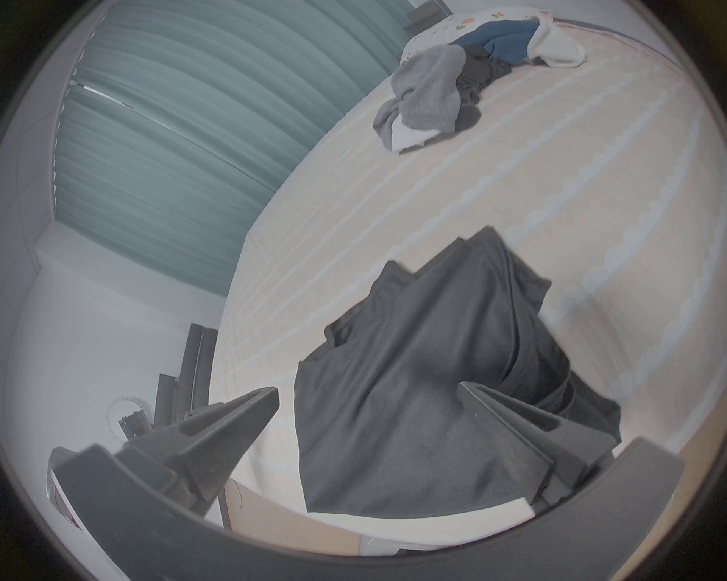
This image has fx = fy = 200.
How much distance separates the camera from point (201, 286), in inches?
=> I'd say 78.1 inches.
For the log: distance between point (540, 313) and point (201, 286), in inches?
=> My estimate is 110.9 inches.
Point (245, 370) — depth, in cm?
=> Point (245, 370) sits about 45.0 centimeters away.
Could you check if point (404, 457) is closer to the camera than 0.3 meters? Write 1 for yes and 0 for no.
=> 1
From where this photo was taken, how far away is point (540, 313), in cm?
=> 11.1 centimeters from the camera.
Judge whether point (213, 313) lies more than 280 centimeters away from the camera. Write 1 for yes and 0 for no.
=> 0
